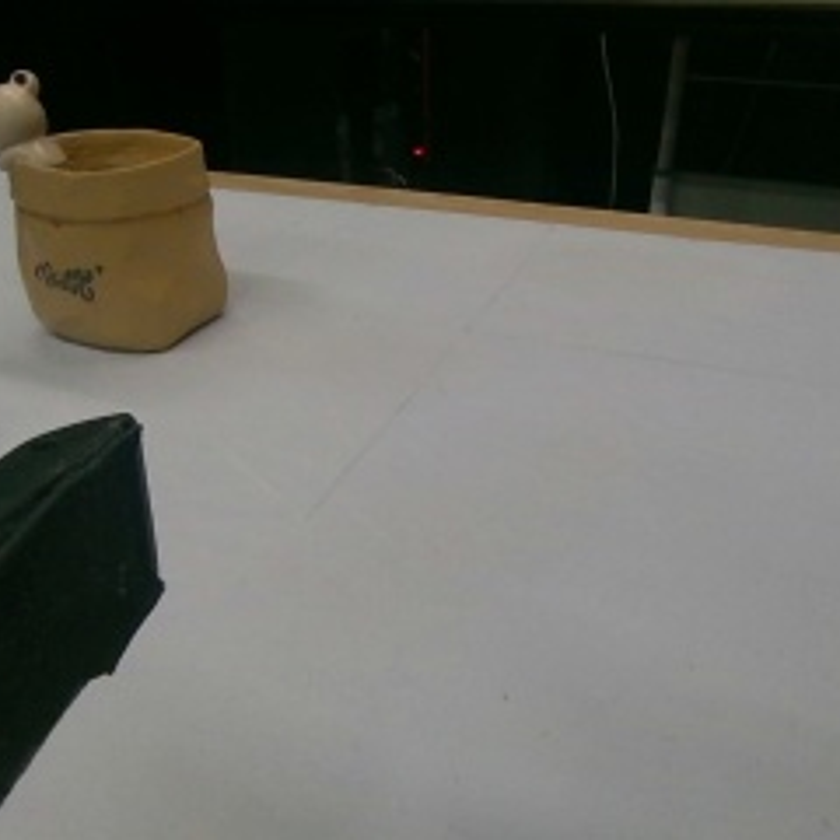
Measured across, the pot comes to 7.8 centimetres.
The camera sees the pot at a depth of 29.5 centimetres.
